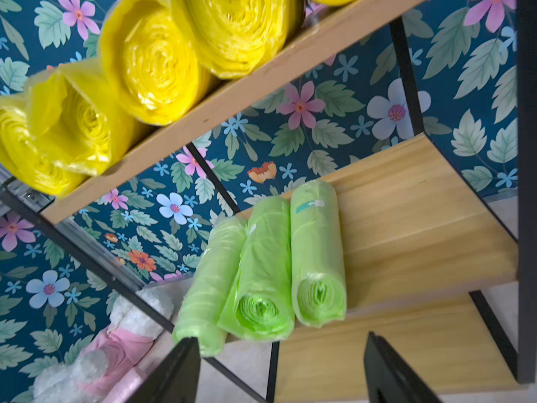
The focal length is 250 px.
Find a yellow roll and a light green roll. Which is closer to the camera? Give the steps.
Yellow roll: at (238, 21), depth ≈ 11.0 cm
Light green roll: at (259, 317), depth ≈ 21.6 cm
Comparison: 11.0 < 21.6
Closer to the camera: yellow roll
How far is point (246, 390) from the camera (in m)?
0.31
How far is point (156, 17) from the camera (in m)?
0.12
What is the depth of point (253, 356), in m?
0.42
